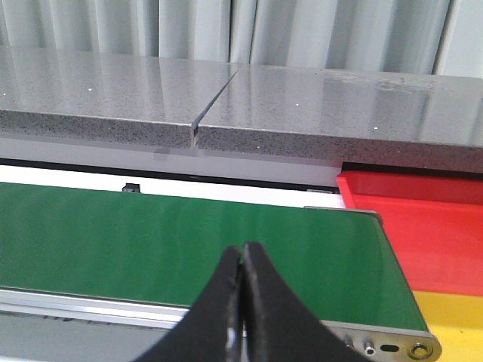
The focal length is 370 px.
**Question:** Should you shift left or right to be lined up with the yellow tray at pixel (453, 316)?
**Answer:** right

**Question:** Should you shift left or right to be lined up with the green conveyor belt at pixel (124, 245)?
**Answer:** left

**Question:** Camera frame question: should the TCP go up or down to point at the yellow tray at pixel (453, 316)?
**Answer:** down

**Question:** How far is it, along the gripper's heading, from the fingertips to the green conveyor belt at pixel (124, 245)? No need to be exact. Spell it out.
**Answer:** one hundred seventy-six millimetres

